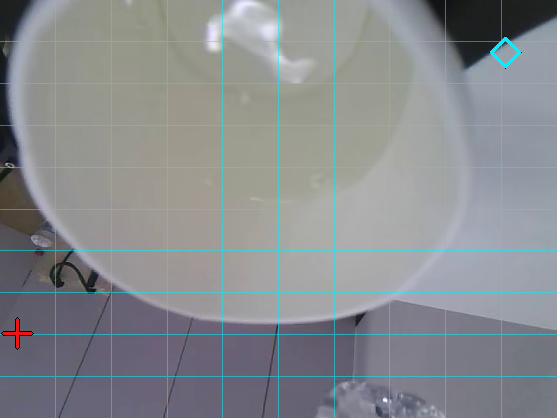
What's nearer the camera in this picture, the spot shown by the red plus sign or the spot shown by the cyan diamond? spot shown by the cyan diamond
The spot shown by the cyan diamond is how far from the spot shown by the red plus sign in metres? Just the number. 2.09
